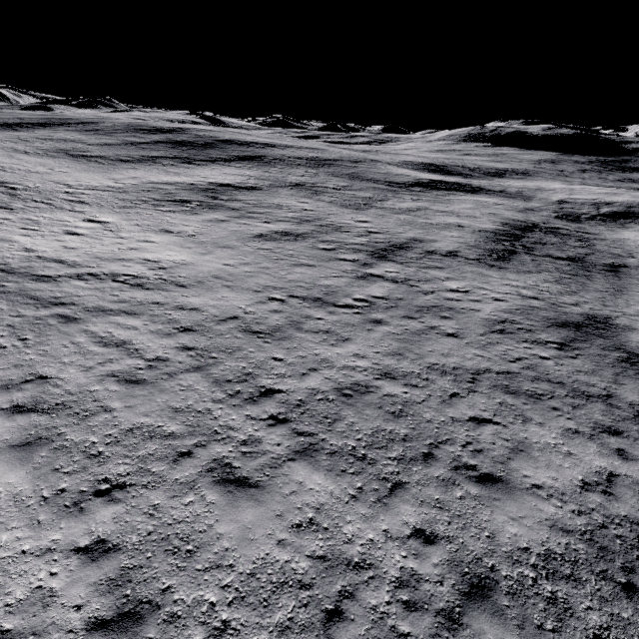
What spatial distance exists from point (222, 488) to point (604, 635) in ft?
23.7

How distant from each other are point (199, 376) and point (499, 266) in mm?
20286

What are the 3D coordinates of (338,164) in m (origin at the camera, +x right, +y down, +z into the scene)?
(3.34, -26.67, 54.88)

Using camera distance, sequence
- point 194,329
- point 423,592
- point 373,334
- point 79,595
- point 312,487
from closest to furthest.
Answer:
point 79,595
point 423,592
point 312,487
point 194,329
point 373,334

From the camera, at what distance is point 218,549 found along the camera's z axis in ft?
18.5

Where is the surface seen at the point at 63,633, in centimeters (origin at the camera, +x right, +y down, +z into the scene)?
(-355, 436, 443)

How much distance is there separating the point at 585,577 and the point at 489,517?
5.85 ft

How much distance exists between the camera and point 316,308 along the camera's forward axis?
46.2 ft

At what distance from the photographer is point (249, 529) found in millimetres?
5980

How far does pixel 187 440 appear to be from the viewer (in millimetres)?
7379

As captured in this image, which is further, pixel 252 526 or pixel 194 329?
pixel 194 329

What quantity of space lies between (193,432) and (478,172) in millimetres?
90127

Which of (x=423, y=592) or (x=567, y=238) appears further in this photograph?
(x=567, y=238)

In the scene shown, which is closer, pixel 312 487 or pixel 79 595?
pixel 79 595

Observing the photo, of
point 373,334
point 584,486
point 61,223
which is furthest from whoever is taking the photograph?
point 61,223

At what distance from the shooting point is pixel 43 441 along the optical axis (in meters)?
6.73

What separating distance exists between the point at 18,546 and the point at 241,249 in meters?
16.4

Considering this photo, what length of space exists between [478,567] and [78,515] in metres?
7.44

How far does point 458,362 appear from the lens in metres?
11.8

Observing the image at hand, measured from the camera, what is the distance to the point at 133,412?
7770 millimetres

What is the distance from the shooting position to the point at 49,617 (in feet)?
14.9

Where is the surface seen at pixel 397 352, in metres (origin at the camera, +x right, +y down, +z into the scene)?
(2.91, 1.24, 11.88)

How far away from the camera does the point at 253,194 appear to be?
3394cm
